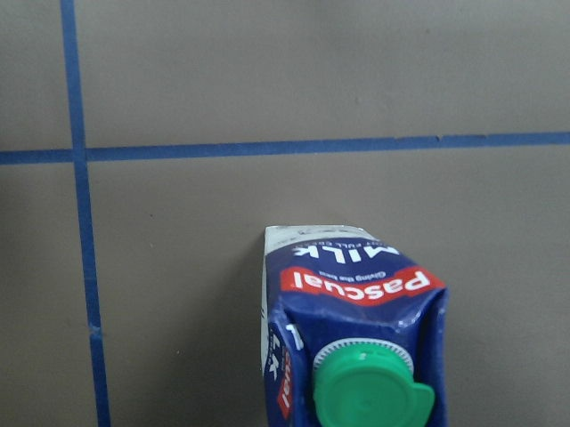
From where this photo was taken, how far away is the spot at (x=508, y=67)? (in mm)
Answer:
~304 millimetres.
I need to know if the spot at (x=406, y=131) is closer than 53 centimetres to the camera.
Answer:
Yes.
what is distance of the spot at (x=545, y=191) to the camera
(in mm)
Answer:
~315 millimetres.
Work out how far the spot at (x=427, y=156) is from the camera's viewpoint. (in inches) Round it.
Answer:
~12 inches.
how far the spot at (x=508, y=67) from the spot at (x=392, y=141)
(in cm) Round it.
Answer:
~10 centimetres.
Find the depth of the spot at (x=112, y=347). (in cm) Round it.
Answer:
~32 centimetres.
